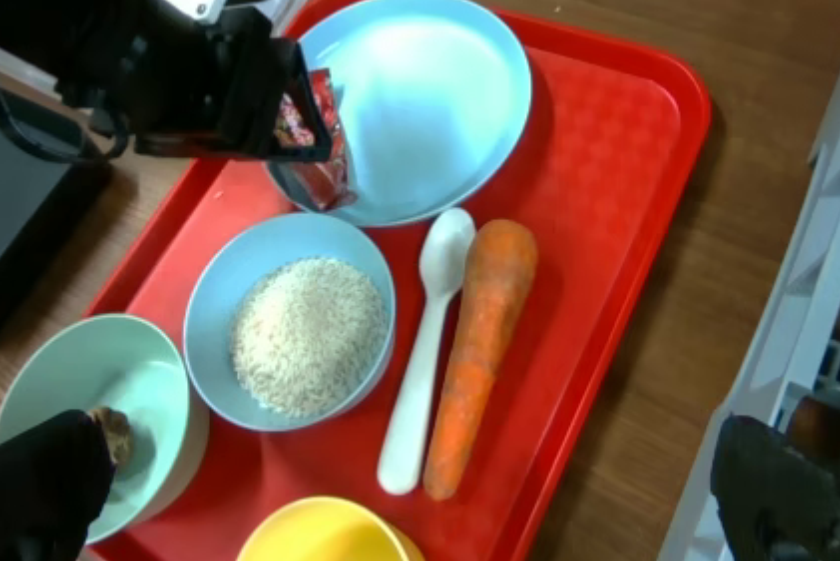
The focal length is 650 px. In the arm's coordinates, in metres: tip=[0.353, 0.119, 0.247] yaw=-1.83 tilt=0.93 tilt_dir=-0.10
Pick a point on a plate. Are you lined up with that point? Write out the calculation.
Plate: pixel (420, 52)
Going straight down, the gripper lands at: (509, 517)
Offset right in the image: about -0.045 m
Offset up in the image: about 0.296 m
Image right, in the arm's axes = (cos(yaw), sin(yaw)) = (cos(-1.83), sin(-1.83)) = (-0.256, -0.967)
Image up, in the arm's axes = (-sin(yaw), cos(yaw)) = (0.967, -0.256)
Move = offset right * image right + offset up * image up = -0.045 * (-0.256, -0.967) + 0.296 * (0.967, -0.256) = (0.298, -0.032) m
Goal = tip + move = (0.353, 0.119) + (0.298, -0.032) = (0.651, 0.087) m
Length of the move = sqrt(0.298^2 + (-0.032)^2) = 0.300 m
Lined up (within 0.02 m)? 0.300 >= 0.02, so no
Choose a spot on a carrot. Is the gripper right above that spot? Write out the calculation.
Carrot: pixel (503, 248)
Going straight down, the gripper lands at: (509, 517)
Offset right in the image: about 0.006 m
Offset up in the image: about 0.127 m
Image right, in the arm's axes = (cos(yaw), sin(yaw)) = (cos(-1.83), sin(-1.83)) = (-0.256, -0.967)
Image up, in the arm's axes = (-sin(yaw), cos(yaw)) = (0.967, -0.256)
Move = offset right * image right + offset up * image up = 0.006 * (-0.256, -0.967) + 0.127 * (0.967, -0.256) = (0.121, -0.038) m
Goal = tip + move = (0.353, 0.119) + (0.121, -0.038) = (0.474, 0.081) m
Length of the move = sqrt(0.121^2 + (-0.038)^2) = 0.127 m
Lined up (within 0.02 m)? 0.127 >= 0.02, so no
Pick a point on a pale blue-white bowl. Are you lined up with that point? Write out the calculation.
Pale blue-white bowl: pixel (300, 236)
Going straight down, the gripper lands at: (509, 517)
Offset right in the image: about -0.112 m
Offset up in the image: about 0.148 m
Image right, in the arm's axes = (cos(yaw), sin(yaw)) = (cos(-1.83), sin(-1.83)) = (-0.256, -0.967)
Image up, in the arm's axes = (-sin(yaw), cos(yaw)) = (0.967, -0.256)
Move = offset right * image right + offset up * image up = -0.112 * (-0.256, -0.967) + 0.148 * (0.967, -0.256) = (0.172, 0.070) m
Goal = tip + move = (0.353, 0.119) + (0.172, 0.070) = (0.525, 0.189) m
Length of the move = sqrt(0.172^2 + 0.070^2) = 0.186 m
Lined up (within 0.02 m)? 0.186 >= 0.02, so no
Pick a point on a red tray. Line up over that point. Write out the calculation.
Red tray: pixel (587, 182)
Going straight down, the gripper lands at: (509, 517)
Offset right in the image: about 0.056 m
Offset up in the image: about 0.182 m
Image right, in the arm's axes = (cos(yaw), sin(yaw)) = (cos(-1.83), sin(-1.83)) = (-0.256, -0.967)
Image up, in the arm's axes = (-sin(yaw), cos(yaw)) = (0.967, -0.256)
Move = offset right * image right + offset up * image up = 0.056 * (-0.256, -0.967) + 0.182 * (0.967, -0.256) = (0.162, -0.101) m
Goal = tip + move = (0.353, 0.119) + (0.162, -0.101) = (0.515, 0.018) m
Length of the move = sqrt(0.162^2 + (-0.101)^2) = 0.191 m
Lined up before the move (within 0.02 m)? 0.191 >= 0.02, so no
